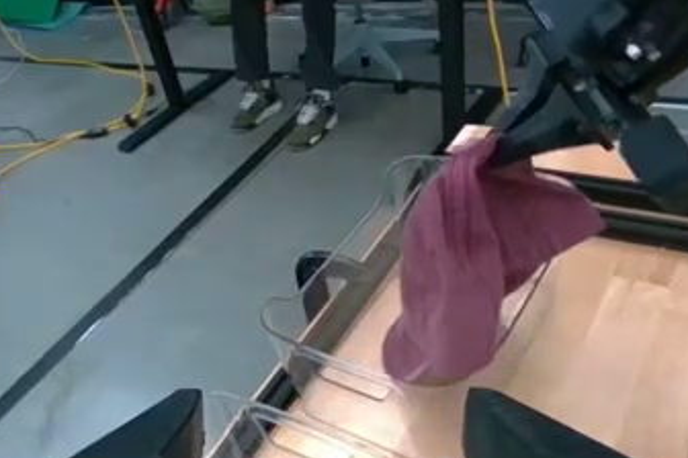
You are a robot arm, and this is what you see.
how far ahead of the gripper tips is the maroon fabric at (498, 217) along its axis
13.7 inches
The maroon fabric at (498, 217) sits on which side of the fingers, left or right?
right
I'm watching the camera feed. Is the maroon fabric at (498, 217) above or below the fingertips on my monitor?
above
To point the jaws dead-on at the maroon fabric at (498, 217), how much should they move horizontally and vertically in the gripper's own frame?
right: 5.4 inches / down: 1.6 inches
